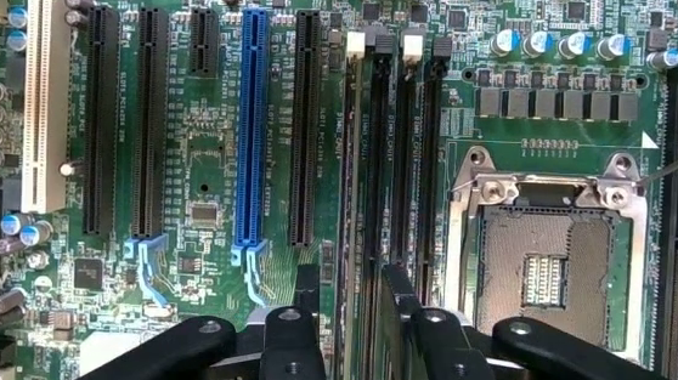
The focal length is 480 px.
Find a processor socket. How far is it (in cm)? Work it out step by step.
Pixel: (546, 272)
Opposite edges: (446, 241), (645, 257)
Apparent size = sqrt((645 - 446)^2 + (257 - 241)^2) = 200 px
Physical size ≈ 7.7 cm
Depth = focal length * physical size / apparent size = 480 * 7.7 / 200 = 18.5 cm
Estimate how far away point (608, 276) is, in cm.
18.4
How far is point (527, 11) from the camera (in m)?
0.185
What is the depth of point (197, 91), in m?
0.192
